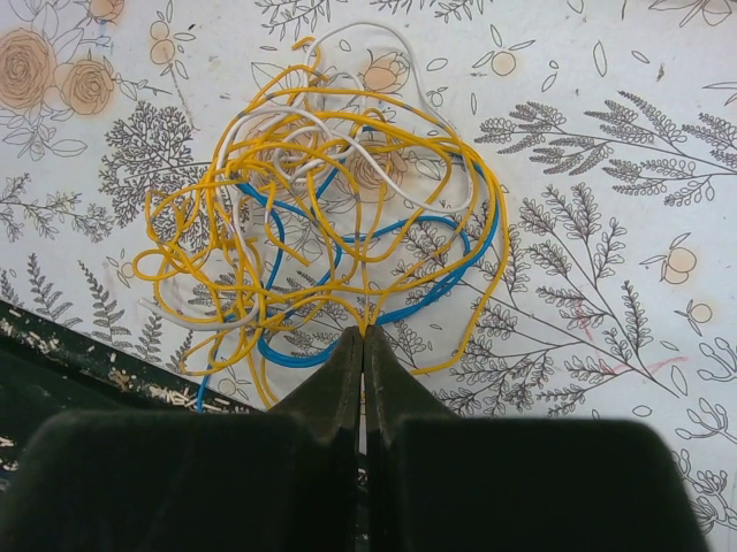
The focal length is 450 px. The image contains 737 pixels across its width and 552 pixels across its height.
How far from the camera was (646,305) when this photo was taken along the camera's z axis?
0.17m

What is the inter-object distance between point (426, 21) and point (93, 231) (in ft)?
0.59

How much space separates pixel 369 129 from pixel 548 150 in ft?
0.23

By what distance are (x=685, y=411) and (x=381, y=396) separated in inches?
5.45

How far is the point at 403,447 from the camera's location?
3.4cm

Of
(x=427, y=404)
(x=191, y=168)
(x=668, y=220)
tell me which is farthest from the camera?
(x=191, y=168)

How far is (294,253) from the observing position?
0.19 metres

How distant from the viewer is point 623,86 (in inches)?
6.52

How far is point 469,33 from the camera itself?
0.18 meters

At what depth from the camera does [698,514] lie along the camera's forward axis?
0.538 feet

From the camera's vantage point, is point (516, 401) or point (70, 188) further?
point (70, 188)

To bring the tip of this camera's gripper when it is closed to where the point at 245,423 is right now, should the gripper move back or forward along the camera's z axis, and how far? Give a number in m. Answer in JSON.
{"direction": "back", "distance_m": 0.115}

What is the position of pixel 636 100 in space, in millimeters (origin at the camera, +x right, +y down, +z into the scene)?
(98, -67, 165)

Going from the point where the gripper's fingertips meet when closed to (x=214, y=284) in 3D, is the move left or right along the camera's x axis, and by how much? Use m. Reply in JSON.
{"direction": "left", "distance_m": 0.067}

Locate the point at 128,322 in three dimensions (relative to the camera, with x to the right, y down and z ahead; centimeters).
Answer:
(-11.4, 2.0, 21.3)

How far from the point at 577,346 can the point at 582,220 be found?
0.158 ft

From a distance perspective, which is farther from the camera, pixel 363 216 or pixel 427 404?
pixel 363 216

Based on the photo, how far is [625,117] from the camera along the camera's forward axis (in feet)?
0.54

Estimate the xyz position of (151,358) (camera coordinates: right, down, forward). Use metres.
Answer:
(-0.102, 0.036, 0.210)

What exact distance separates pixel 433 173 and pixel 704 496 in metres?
0.16

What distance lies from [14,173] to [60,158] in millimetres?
29

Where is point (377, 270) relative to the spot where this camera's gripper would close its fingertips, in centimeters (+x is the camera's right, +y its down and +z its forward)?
(0.5, -2.3, 3.7)

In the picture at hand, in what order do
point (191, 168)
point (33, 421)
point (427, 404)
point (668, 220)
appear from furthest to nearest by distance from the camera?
1. point (33, 421)
2. point (191, 168)
3. point (668, 220)
4. point (427, 404)

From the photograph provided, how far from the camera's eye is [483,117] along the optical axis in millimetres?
176

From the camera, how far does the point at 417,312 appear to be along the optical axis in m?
0.18

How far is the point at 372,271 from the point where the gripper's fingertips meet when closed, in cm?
4.4

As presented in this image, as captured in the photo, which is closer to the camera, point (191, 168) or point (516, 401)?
point (516, 401)
